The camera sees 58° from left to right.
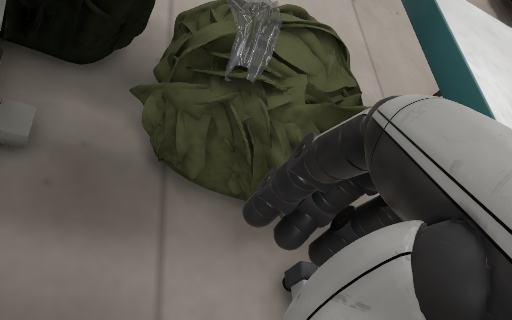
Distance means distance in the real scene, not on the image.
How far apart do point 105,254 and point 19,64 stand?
1.724 feet

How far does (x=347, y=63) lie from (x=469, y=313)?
1364 mm

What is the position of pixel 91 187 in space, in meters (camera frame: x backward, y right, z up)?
(-1.049, -0.372, -0.062)

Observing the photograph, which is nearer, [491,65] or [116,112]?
[491,65]

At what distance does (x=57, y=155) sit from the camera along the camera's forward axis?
104.9 cm

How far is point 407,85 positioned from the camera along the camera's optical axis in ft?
7.181

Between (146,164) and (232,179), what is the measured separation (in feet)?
0.719

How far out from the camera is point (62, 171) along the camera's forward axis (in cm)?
103.4

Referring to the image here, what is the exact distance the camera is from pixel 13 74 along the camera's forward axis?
110.6 cm

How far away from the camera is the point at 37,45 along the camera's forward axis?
1.167 metres

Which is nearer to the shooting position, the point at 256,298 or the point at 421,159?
the point at 421,159

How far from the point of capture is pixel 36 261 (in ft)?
2.958

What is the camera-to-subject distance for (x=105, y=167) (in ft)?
3.598

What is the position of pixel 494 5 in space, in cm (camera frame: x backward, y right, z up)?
(-390.7, 200.9, 130.2)

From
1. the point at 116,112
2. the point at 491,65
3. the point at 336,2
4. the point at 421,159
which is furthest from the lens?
the point at 336,2

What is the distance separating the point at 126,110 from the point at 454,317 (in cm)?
120.6

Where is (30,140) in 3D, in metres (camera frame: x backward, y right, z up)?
(-1.035, -0.503, 0.044)

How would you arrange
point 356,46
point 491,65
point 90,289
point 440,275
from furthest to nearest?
point 356,46
point 90,289
point 491,65
point 440,275

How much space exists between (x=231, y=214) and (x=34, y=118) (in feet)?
1.729

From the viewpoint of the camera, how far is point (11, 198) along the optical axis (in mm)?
943

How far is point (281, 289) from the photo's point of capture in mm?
1167

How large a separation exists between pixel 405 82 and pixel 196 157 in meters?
1.429

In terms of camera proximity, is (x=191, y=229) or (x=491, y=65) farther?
(x=191, y=229)
